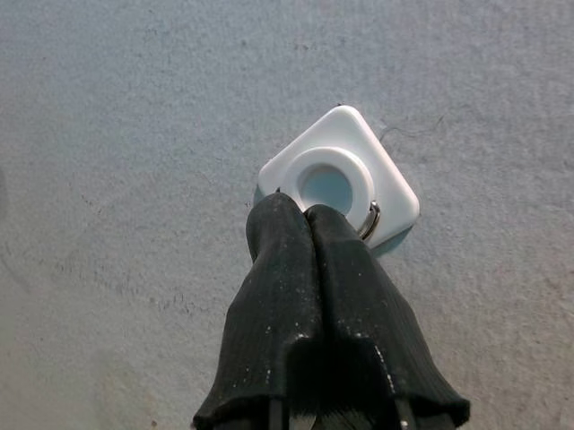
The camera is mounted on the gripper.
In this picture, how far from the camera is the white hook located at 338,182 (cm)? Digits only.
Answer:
11.7
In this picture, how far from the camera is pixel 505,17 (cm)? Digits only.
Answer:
9.5
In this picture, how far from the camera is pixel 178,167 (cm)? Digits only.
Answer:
16.0
